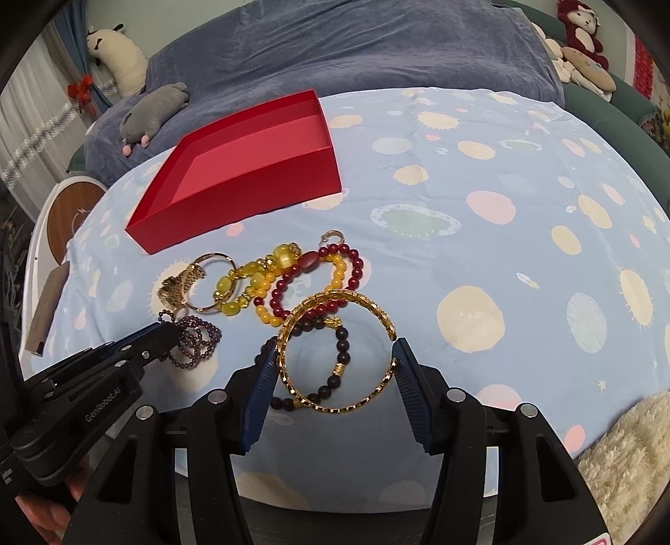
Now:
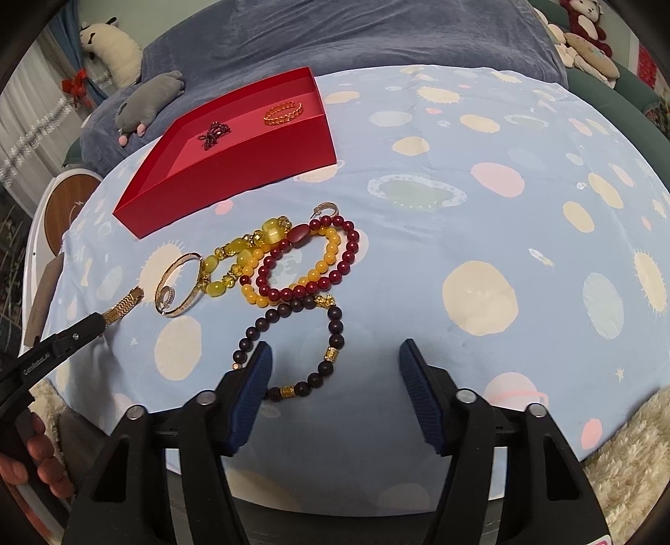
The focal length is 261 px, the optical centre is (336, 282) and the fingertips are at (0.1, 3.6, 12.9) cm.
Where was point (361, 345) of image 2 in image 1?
[364, 362]
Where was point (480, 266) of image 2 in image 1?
[471, 290]
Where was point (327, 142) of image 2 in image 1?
[333, 172]
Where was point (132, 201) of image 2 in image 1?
[145, 219]
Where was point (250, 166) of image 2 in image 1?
[260, 192]
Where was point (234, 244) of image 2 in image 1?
[248, 267]
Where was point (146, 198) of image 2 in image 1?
[158, 217]
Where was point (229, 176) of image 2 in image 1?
[240, 200]
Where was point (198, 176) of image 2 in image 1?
[210, 200]
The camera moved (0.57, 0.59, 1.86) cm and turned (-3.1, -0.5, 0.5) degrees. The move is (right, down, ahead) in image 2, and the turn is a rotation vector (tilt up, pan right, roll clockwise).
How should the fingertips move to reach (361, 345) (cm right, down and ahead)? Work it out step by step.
In image 1: (364, 362)
Lens distortion: small
With the camera's turn undone = (364, 362) rotated by (3.1, 0.5, -0.5) degrees = (366, 347)
Shift in x = 366 − 361 = 5 px, too small to triangulate
Depth by eye ≈ 13.4 cm
Right of the camera = (x − centre x) × depth ÷ focal length = (361 − 336) × 13.4 ÷ 261 = 1.3 cm
Down from the camera = (y − centre y) × depth ÷ focal length = (345 − 282) × 13.4 ÷ 261 = 3.2 cm
Offset = (right, down, depth) − fingertips = (1.3, 3.2, 13.4) − (0.1, 3.6, 12.9) = (1.2, -0.4, 0.5) cm
Would the fingertips close on that exact spot? maybe
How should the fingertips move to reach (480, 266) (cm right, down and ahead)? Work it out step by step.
In image 1: (471, 290)
Lens distortion: too large to triangulate
Depth by eye ≈ 14.0 cm
Right of the camera ≈ 8.7 cm
Down from the camera ≈ -1.0 cm
Offset = (right, down, depth) − fingertips = (8.7, -1.0, 14.0) − (0.1, 3.6, 12.9) = (8.6, -4.6, 1.1) cm
Would the fingertips close on that exact spot? no
